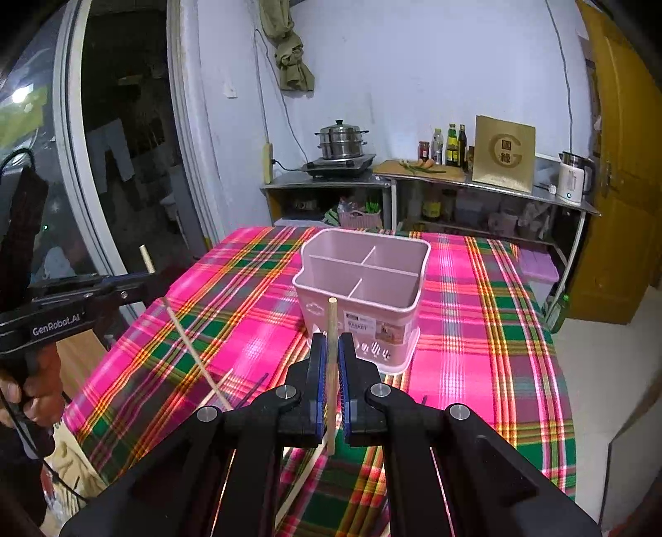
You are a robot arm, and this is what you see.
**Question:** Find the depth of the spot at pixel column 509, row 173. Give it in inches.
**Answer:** 32.9 inches

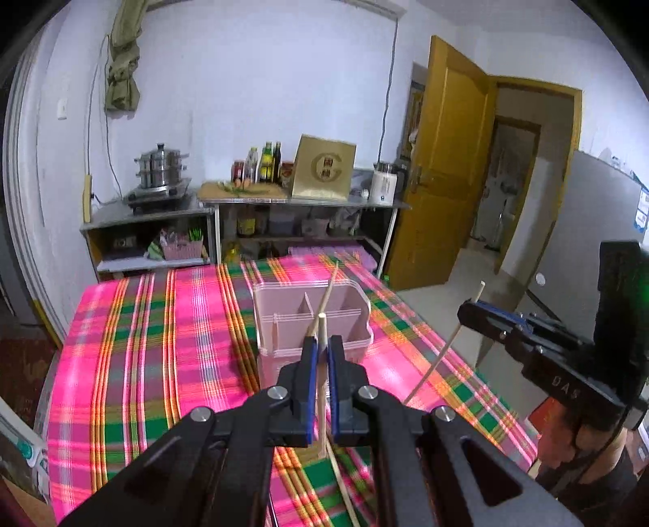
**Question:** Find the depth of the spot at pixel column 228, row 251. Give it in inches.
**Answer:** 59.7 inches

